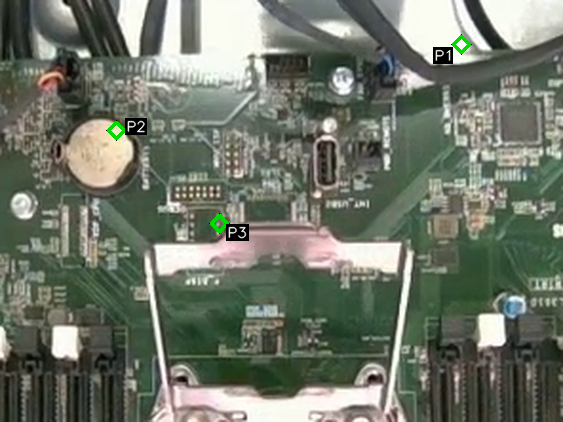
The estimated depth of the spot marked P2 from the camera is 0.22 metres.
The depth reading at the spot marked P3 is 0.22 metres.
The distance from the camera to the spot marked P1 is 0.24 metres.
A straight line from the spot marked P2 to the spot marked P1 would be 0.11 metres long.
